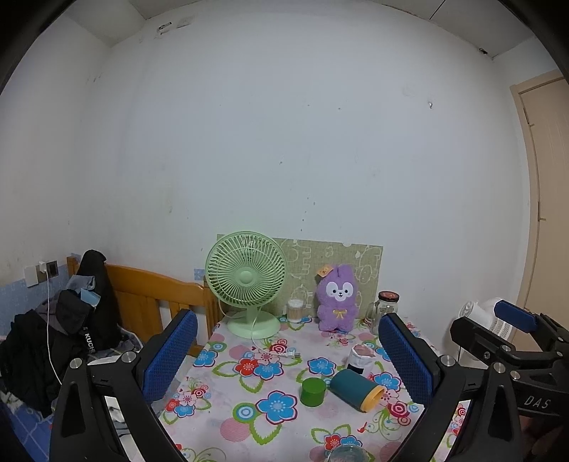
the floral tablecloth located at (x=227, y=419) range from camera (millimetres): 310
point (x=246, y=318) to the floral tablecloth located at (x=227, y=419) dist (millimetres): 396
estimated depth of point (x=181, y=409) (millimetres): 306
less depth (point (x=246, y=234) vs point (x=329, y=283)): point (x=246, y=234)
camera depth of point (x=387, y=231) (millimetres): 732
